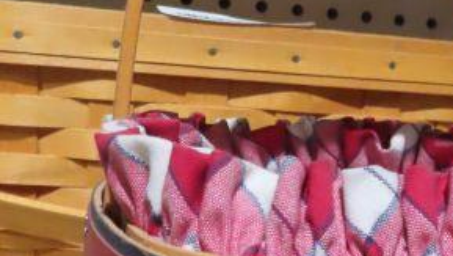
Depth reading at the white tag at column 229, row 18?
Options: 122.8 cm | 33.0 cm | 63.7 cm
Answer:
63.7 cm
